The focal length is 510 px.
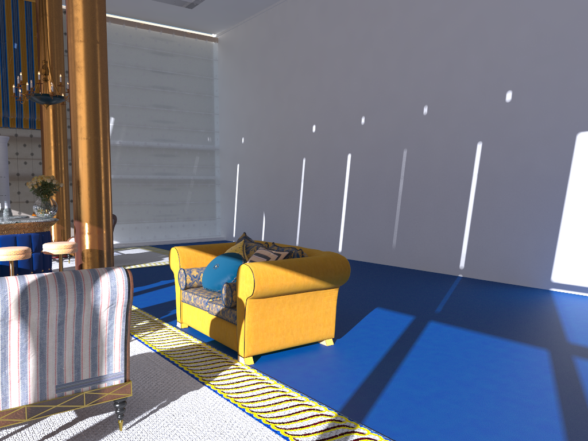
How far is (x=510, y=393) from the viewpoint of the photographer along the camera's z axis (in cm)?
352

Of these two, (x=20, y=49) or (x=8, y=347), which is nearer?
(x=8, y=347)

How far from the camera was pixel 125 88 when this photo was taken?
42.7ft

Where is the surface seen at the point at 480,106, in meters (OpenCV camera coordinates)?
(2.70, -1.84, 7.85)

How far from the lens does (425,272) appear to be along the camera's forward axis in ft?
28.6

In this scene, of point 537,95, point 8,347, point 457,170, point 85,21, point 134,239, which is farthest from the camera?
point 134,239

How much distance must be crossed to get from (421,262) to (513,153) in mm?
2452

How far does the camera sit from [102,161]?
6.86m

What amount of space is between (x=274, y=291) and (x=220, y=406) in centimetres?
104

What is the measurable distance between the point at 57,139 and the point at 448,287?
8.40 m

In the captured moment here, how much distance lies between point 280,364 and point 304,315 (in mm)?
490

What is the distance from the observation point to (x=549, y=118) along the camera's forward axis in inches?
276

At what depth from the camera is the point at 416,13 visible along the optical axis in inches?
345

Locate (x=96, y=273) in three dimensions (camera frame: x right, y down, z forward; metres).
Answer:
(-1.10, 0.25, 2.69)

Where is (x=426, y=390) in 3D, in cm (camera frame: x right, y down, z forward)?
(85, 115, 357)

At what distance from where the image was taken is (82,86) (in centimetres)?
669

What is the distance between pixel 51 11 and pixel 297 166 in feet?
19.7

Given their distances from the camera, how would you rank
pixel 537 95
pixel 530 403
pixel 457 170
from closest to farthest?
pixel 530 403, pixel 537 95, pixel 457 170

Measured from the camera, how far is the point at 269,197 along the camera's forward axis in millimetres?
12715

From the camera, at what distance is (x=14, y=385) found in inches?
100

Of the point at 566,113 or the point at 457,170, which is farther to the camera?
the point at 457,170

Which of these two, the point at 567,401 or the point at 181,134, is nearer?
the point at 567,401

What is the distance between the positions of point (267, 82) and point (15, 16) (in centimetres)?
583
